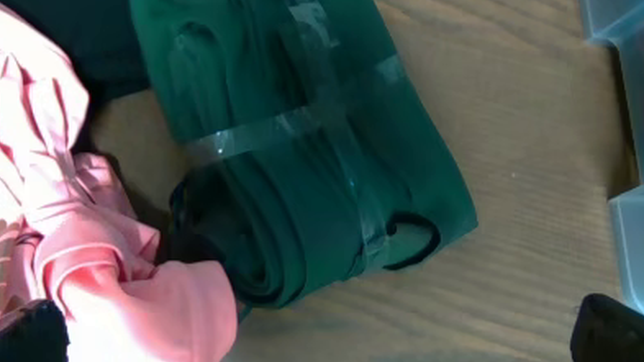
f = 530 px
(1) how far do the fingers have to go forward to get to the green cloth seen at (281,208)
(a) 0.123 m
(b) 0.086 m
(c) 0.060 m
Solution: (a)
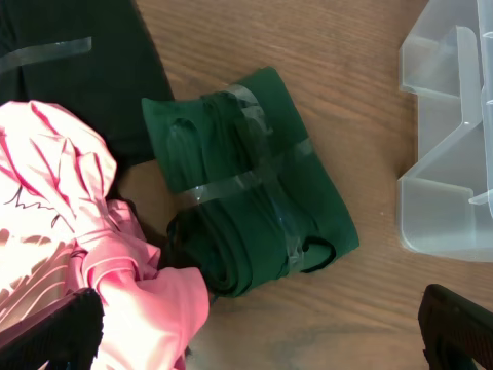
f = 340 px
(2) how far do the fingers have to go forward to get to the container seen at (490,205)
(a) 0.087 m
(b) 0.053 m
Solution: (a)
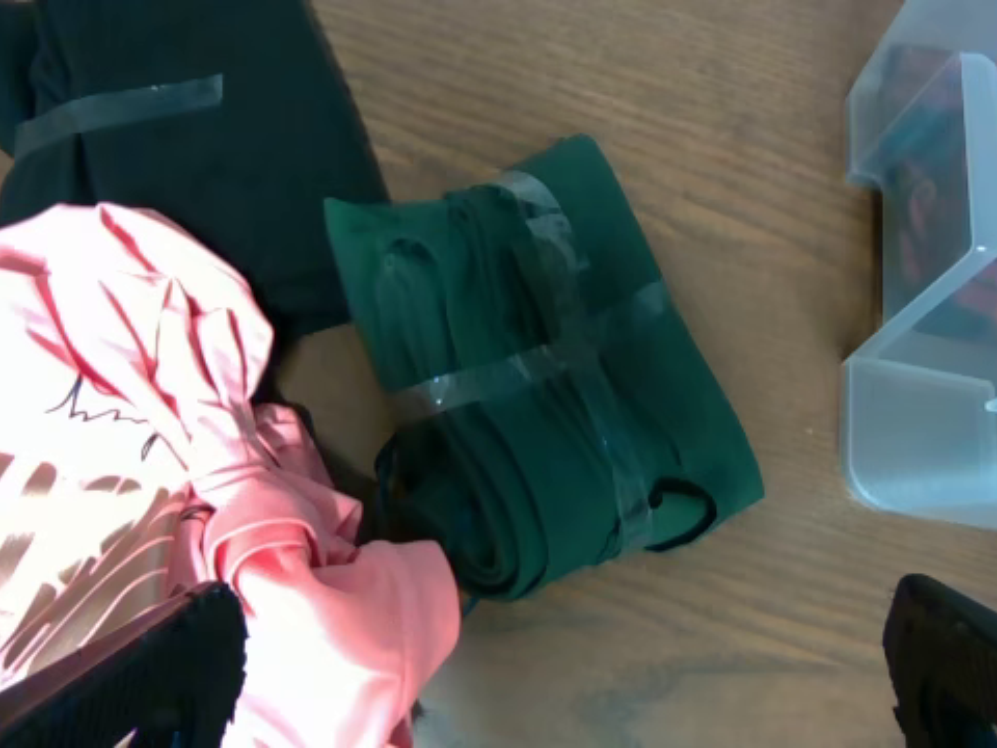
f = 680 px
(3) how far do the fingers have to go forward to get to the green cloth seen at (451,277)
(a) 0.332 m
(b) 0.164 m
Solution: (b)
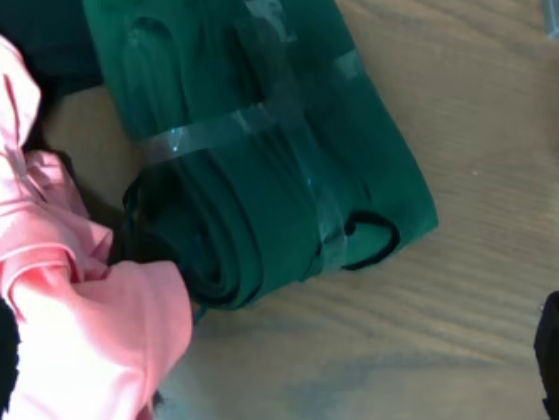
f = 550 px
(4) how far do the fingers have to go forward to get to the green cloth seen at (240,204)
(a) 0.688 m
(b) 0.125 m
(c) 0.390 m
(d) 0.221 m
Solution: (b)
